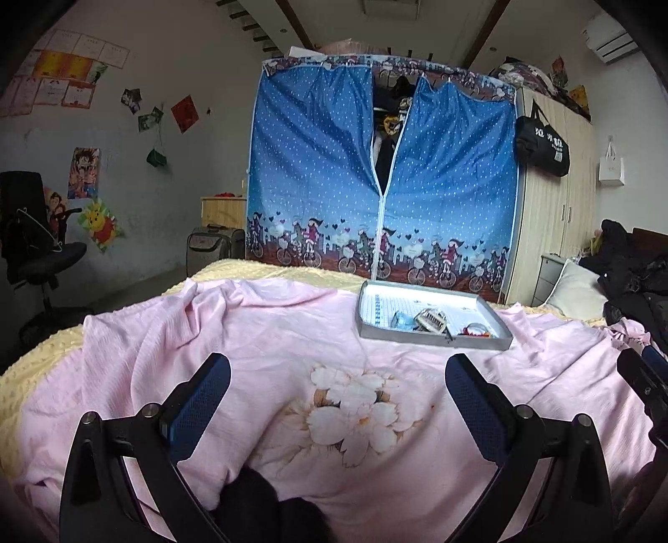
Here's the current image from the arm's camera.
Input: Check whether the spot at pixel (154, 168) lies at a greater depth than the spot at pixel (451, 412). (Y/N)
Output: Y
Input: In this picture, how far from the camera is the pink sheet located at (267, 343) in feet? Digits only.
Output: 1.2
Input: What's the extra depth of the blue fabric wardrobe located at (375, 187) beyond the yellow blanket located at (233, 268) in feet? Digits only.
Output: 1.5
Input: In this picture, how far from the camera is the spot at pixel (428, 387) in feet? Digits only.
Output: 1.0
